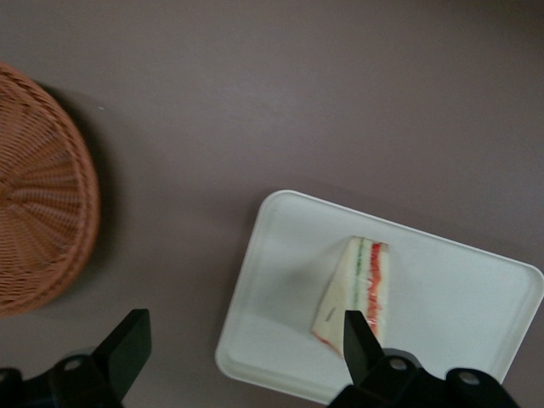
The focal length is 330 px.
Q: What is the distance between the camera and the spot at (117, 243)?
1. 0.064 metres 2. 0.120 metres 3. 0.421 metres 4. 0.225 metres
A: 3.
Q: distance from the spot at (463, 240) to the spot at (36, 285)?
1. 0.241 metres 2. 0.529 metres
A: 2.
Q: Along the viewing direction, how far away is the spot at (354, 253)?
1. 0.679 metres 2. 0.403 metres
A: 2.
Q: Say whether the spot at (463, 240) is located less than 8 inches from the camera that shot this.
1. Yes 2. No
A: 2.
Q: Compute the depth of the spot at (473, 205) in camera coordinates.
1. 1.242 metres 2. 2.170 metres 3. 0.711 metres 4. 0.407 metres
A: 4.
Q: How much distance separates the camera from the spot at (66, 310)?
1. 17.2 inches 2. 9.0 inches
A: 1.
